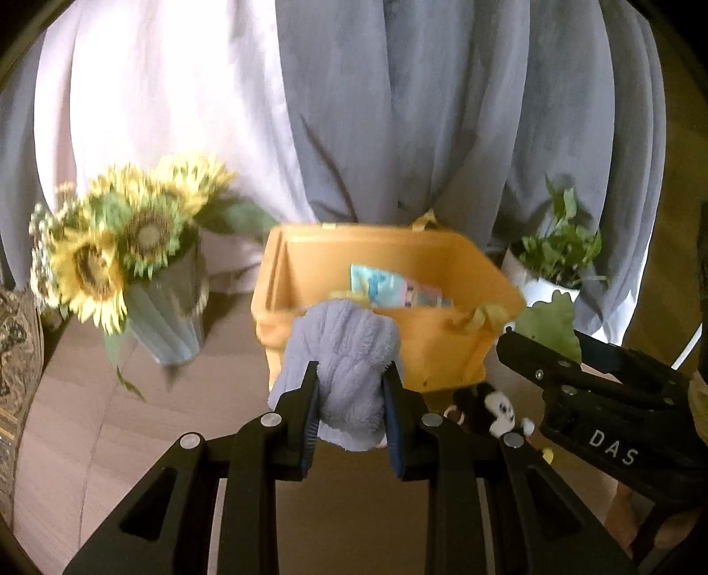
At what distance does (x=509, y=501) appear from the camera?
0.044 m

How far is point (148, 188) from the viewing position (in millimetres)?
186

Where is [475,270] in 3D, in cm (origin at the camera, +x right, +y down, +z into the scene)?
(17.1, -3.9, 34.5)

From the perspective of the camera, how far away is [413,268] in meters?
0.410

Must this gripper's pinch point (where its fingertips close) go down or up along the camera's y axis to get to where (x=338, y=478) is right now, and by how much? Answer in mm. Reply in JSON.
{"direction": "down", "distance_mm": 151}

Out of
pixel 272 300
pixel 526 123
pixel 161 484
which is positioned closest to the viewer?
pixel 161 484

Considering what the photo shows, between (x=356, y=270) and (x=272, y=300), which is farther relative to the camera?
(x=356, y=270)

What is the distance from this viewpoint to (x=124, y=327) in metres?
0.174

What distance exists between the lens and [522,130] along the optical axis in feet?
1.027

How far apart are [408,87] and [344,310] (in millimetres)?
318

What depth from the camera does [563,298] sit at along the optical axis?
4.85 inches

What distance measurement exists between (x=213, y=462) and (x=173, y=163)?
0.303 metres

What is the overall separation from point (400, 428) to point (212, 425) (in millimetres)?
283

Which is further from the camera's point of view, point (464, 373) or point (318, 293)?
point (318, 293)

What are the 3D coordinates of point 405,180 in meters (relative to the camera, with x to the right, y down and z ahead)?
(0.080, -0.176, 0.368)

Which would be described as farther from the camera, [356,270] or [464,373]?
[356,270]

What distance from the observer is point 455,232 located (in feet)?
1.280

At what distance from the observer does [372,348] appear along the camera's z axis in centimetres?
11.2

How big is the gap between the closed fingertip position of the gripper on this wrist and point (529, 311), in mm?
107

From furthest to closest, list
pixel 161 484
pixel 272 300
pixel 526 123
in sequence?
pixel 526 123, pixel 272 300, pixel 161 484

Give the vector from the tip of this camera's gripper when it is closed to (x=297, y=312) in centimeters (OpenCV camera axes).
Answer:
(-4.4, -2.4, 9.3)

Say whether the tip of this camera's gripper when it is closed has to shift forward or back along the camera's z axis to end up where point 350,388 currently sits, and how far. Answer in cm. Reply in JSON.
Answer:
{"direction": "back", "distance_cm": 2.5}

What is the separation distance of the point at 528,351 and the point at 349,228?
0.297m

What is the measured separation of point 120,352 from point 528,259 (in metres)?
0.629

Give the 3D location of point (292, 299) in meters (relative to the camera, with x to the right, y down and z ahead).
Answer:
(-0.089, 0.000, 0.410)

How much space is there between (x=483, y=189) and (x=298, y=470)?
39.6 centimetres

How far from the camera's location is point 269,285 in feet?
0.825
